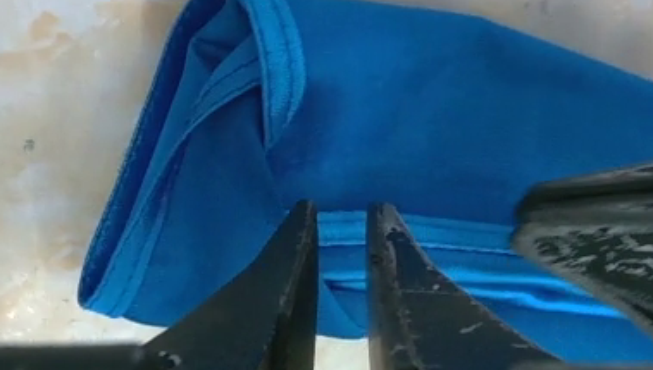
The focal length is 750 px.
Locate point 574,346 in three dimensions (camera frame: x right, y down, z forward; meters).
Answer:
(0.075, 0.049, 0.227)

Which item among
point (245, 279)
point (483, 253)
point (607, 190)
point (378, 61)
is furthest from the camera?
point (483, 253)

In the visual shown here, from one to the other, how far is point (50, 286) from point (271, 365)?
0.378 ft

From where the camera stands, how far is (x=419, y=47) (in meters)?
0.185

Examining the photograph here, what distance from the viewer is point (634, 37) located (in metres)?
0.230

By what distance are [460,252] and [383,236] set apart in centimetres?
8.7

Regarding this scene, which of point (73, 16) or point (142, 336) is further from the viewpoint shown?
point (142, 336)

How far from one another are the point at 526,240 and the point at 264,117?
64mm

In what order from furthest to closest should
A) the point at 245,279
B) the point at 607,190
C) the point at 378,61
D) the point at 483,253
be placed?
1. the point at 483,253
2. the point at 378,61
3. the point at 607,190
4. the point at 245,279

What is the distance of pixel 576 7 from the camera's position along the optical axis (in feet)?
0.709

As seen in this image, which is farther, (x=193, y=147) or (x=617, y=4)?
(x=617, y=4)

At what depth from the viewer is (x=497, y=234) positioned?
0.207 metres

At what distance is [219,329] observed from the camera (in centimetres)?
8.6

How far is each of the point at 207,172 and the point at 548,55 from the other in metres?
0.101

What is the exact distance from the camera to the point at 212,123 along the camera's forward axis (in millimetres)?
167

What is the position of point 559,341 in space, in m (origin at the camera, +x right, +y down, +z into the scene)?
(0.070, 0.047, 0.225)

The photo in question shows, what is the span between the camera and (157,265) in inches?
6.72

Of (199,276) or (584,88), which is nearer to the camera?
(199,276)

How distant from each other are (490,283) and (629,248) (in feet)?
0.200

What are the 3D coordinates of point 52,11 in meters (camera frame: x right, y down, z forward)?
(-0.058, -0.037, 0.156)

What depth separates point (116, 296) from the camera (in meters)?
0.171

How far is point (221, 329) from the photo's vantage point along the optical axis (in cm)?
8.6

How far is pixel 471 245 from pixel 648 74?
9.0 cm
